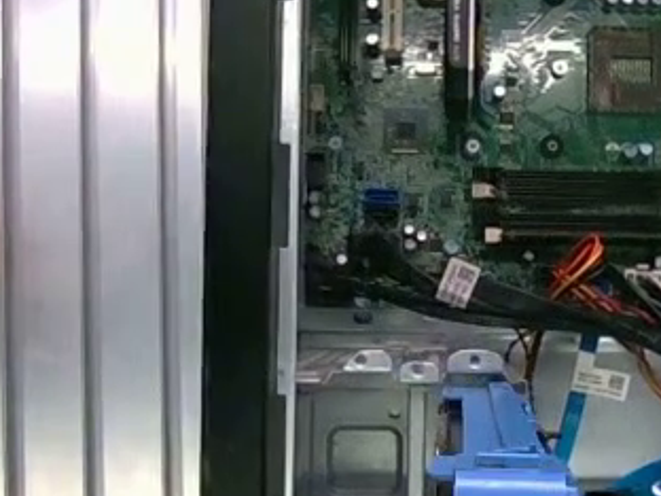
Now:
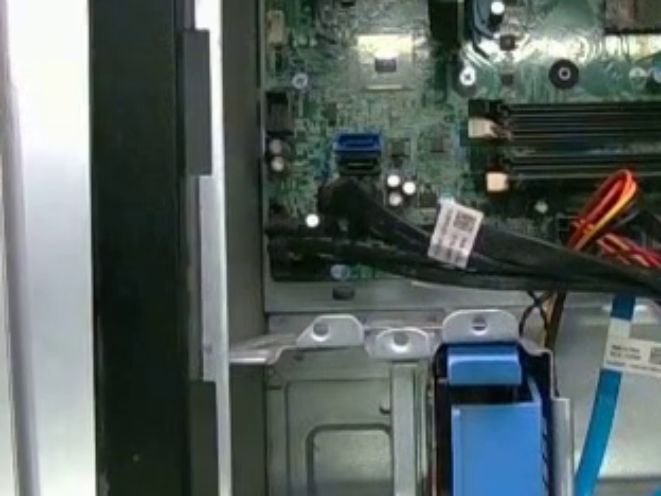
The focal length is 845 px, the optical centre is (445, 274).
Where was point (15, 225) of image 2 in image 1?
[91, 249]
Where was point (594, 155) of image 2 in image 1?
[573, 215]
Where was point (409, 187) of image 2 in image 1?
[422, 235]
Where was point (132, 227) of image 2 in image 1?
[232, 285]
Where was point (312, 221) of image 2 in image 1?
[341, 260]
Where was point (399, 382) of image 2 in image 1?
[414, 399]
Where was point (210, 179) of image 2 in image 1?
[287, 249]
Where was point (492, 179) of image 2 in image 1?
[489, 232]
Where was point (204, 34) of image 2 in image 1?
[286, 147]
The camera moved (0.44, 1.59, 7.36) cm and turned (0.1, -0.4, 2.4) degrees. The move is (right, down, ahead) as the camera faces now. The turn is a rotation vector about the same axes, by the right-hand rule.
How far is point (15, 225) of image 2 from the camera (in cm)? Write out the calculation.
In image 1: (91, 249)
Lens distortion: small
Corrected for the turn = (91, 249) rotated by (-0.1, 0.4, -2.4) degrees = (97, 265)
Disparity in x = 97 − 15 = 82 px
Pixels from centre = 97 − 445 = -348 px
Depth = (focal length × move right − pixels from centre × move ahead) / disparity = (845 × 0.44 − (-348) × 7.36) / 82 = (371.8 − (-2561.28)) / 82 = 2933.08 / 82 = 35.8 cm
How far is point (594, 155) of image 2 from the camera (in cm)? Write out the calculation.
In image 1: (573, 215)
Lens distortion: small
Corrected for the turn = (573, 215) rotated by (-0.1, 0.4, -2.4) degrees = (576, 211)
Disparity in y = 211 − 155 = 56 px
Pixels from centre = 211 − 274 = -63 px
Depth = (focal length × move down − pixels from centre × move ahead) / disparity = (845 × 1.59 − (-63) × 7.36) / 56 = (1343.55 − (-463.68)) / 56 = 1807.23 / 56 = 32.3 cm
